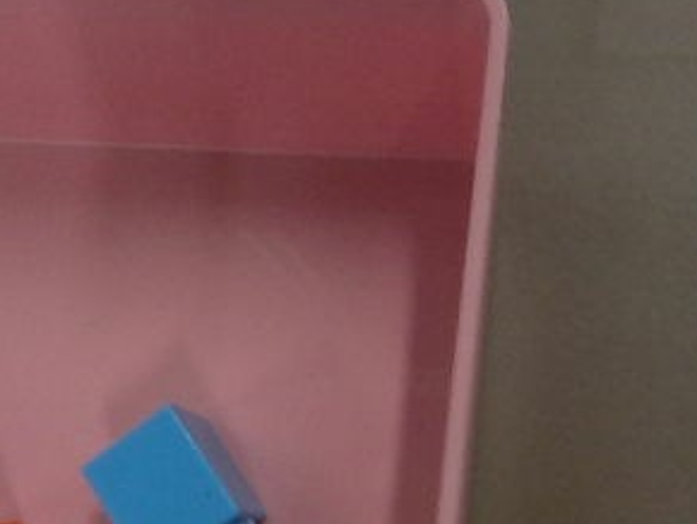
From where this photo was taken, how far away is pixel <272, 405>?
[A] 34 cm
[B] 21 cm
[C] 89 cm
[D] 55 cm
[A] 34 cm

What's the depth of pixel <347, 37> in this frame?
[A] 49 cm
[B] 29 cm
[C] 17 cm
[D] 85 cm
[B] 29 cm

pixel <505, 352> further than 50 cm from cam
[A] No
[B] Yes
[A] No

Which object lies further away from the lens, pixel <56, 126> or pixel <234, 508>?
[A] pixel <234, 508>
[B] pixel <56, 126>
[B] pixel <56, 126>

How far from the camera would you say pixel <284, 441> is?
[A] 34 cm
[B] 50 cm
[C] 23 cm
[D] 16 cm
[A] 34 cm

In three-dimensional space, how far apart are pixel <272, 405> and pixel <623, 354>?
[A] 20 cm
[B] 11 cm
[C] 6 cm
[B] 11 cm

